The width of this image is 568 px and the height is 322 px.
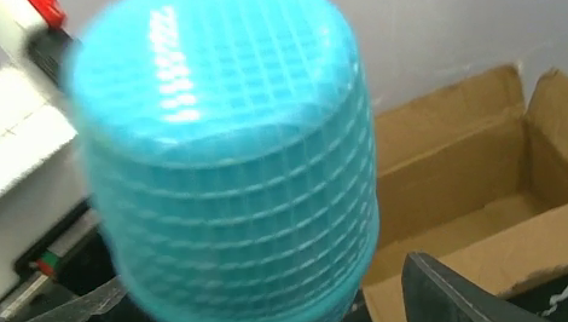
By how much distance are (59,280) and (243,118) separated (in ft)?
0.394

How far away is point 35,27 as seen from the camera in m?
0.135

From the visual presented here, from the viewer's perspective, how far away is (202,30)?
2.82 inches

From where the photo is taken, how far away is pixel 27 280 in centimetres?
15.5

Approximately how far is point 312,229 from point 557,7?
2.247 feet

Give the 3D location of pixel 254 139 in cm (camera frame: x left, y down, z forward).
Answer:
(0.4, -0.2, 6.3)

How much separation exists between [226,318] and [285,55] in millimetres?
40

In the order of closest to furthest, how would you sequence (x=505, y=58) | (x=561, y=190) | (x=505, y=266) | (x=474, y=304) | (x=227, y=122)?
1. (x=227, y=122)
2. (x=474, y=304)
3. (x=505, y=266)
4. (x=561, y=190)
5. (x=505, y=58)

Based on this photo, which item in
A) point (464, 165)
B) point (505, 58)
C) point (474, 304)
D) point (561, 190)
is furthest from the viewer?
point (505, 58)

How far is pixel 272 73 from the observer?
67 millimetres

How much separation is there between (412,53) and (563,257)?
30.0 cm

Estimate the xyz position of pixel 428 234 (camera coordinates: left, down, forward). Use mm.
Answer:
(-185, 94, 663)

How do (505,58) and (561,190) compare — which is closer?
(561,190)

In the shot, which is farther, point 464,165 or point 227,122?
point 464,165

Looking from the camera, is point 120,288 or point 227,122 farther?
point 120,288

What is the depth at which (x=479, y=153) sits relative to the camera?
59.5cm

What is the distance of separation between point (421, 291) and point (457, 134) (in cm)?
48.3

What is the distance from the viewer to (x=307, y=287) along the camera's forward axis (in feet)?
0.256

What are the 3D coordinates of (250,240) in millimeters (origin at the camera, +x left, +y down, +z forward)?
(4, 11, 70)

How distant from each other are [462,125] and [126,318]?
20.68 inches

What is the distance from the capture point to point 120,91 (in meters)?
0.067

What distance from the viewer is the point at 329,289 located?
8.2 centimetres

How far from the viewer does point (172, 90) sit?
66 mm
